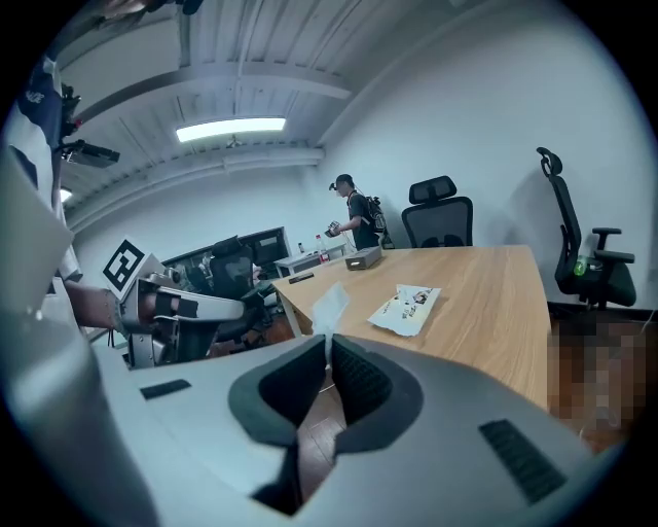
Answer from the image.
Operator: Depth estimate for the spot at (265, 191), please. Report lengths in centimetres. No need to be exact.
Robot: Around 270 cm
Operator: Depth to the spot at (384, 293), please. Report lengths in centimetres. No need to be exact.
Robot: Around 45 cm
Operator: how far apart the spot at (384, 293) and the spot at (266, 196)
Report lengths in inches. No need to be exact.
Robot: Around 117 in
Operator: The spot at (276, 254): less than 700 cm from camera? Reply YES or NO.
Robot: YES
